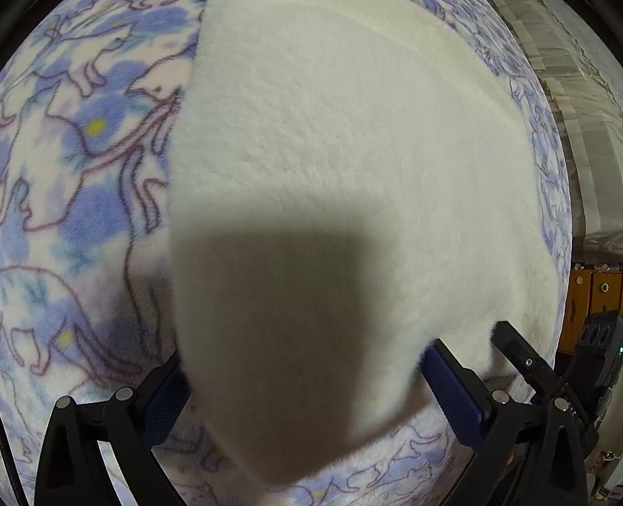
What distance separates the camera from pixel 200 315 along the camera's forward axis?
91mm

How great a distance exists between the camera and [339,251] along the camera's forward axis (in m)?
0.10

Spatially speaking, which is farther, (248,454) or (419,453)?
(419,453)

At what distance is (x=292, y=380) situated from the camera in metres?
0.10

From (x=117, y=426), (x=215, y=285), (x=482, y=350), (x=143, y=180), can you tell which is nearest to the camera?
(x=117, y=426)

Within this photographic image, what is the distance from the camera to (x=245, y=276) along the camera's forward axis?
0.09 metres

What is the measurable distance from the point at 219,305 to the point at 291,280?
2.9 cm

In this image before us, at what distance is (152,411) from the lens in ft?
0.20

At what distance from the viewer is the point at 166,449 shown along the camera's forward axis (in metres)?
0.10

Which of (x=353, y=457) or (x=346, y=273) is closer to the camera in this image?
(x=346, y=273)

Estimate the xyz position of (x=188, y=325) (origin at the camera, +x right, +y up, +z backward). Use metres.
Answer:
(-0.050, -0.029, -0.092)

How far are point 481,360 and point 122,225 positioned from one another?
9.63 inches

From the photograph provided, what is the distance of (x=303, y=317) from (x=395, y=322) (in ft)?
0.14

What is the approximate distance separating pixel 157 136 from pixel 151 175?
2.4 centimetres

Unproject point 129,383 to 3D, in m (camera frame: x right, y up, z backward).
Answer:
(-0.105, -0.073, -0.105)

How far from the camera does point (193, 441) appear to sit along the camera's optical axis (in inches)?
4.48

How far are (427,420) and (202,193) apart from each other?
206 mm

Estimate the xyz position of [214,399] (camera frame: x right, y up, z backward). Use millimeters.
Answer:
(-42, -63, -91)

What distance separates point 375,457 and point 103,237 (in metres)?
0.24

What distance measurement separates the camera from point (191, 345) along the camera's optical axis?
0.09m

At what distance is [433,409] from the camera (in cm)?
14.7

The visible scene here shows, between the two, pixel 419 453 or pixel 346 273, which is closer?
pixel 346 273

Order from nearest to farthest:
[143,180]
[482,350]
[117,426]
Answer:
[117,426] → [143,180] → [482,350]
